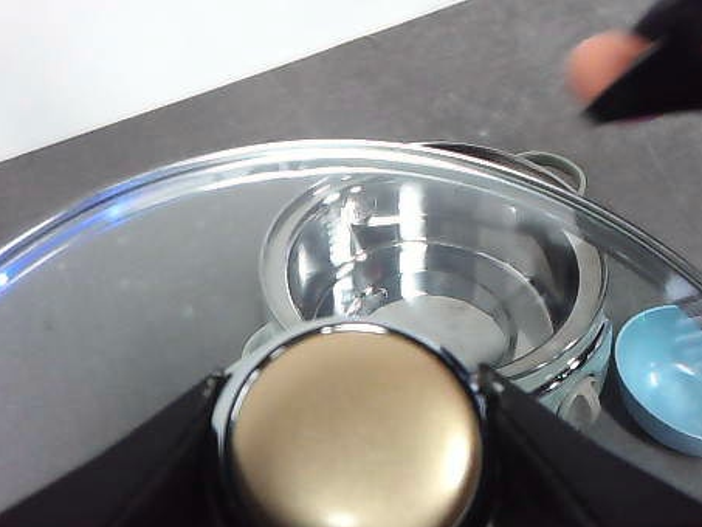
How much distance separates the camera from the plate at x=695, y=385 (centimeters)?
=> 52.5 cm
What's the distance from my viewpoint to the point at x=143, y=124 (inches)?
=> 33.9 in
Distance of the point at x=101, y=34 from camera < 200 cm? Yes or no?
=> yes
